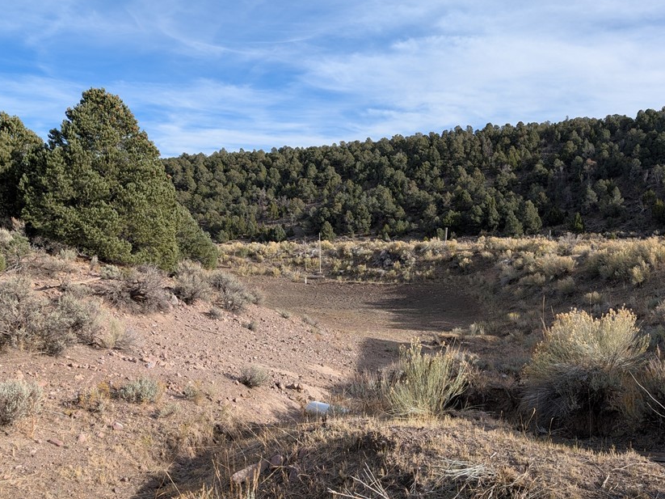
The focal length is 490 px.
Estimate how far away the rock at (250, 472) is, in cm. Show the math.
Opposite edges: (231, 482), (270, 463)
True span ≈ 39.9 cm
Span in pixels = √((270 - 231)² + (482 - 463)²) = 43 px
Depth = focal length × true span / span in pixels = 490 × 39.9 / 43 = 454.7 cm
